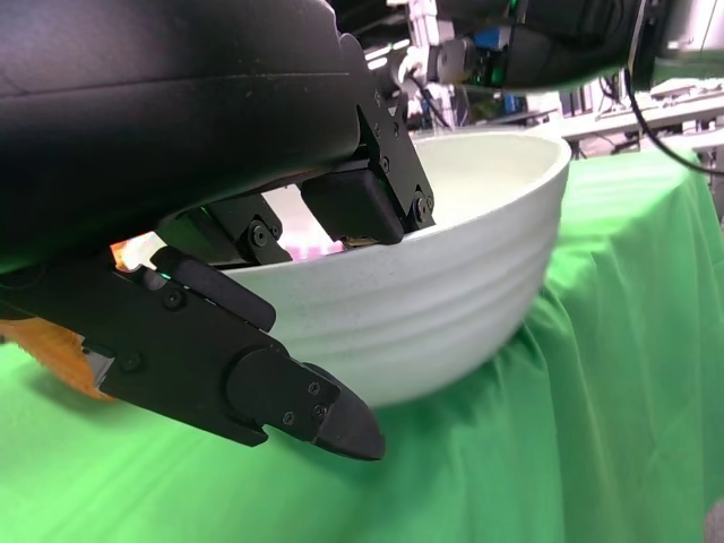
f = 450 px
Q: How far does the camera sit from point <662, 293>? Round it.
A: Somewhere near 14 inches.
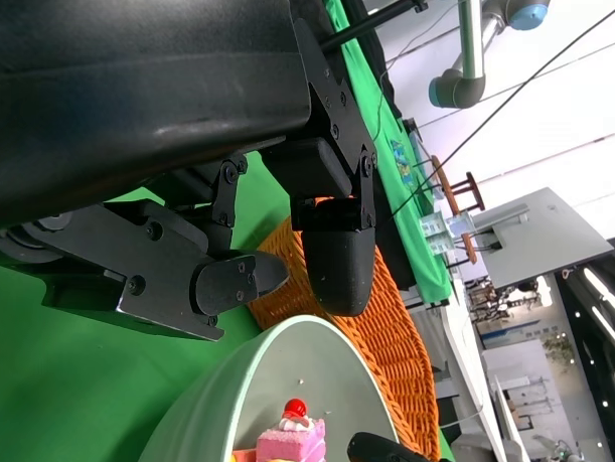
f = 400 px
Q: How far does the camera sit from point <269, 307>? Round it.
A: Somewhere near 13 inches.
